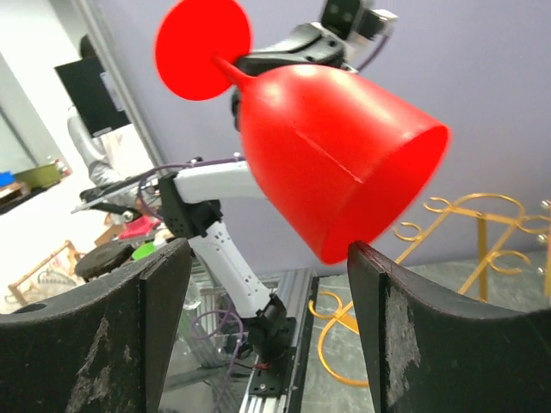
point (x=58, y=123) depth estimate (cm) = 298.8
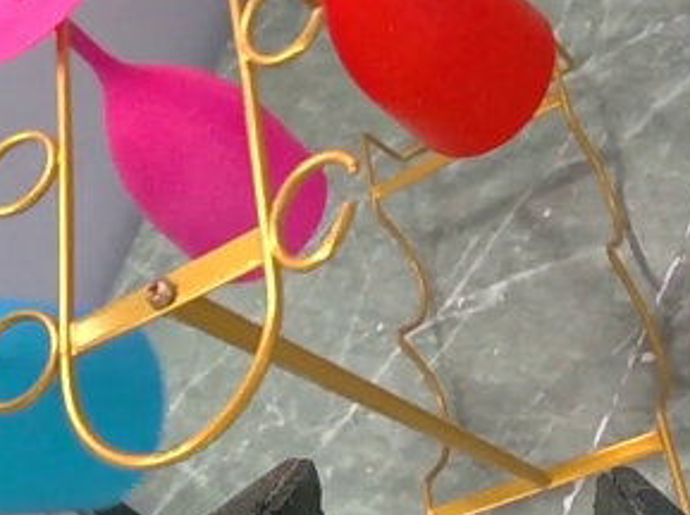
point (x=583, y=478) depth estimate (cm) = 52.6
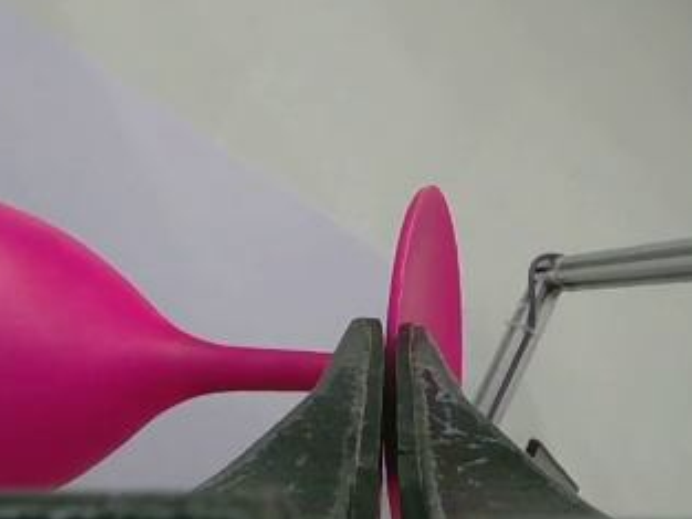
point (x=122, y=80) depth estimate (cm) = 93.8
